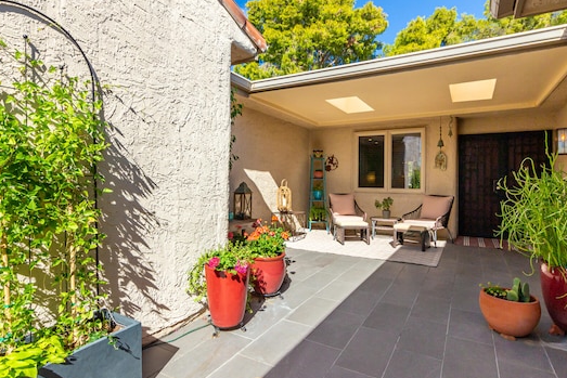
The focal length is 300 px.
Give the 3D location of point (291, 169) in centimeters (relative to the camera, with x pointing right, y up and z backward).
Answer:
(17, 47, -707)

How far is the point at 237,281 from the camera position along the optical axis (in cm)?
246

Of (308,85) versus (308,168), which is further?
(308,168)

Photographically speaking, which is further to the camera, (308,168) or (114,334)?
(308,168)

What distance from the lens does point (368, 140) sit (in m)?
7.45

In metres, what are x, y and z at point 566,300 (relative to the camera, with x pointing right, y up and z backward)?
(2.20, -0.86, -2.41)

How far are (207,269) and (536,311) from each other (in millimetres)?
2593

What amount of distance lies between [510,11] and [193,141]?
2886 millimetres

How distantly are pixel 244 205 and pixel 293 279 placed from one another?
185 centimetres

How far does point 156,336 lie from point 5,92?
6.31ft

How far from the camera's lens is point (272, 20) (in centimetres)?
1218

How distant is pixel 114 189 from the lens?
2.09 m

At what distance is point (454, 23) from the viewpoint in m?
12.1

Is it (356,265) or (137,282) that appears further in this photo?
(356,265)

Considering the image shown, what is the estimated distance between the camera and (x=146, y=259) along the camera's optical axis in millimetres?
2322

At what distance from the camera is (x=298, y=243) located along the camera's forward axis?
19.5 ft

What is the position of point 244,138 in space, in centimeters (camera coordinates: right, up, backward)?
(-73, 96, -556)

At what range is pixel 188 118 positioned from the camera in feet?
8.61

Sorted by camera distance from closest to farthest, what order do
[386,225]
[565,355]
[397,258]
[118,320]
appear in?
[118,320], [565,355], [397,258], [386,225]

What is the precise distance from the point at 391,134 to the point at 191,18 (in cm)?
566

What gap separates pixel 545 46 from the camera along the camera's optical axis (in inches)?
119

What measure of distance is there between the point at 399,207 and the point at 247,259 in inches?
207

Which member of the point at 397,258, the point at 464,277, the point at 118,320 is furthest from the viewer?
the point at 397,258
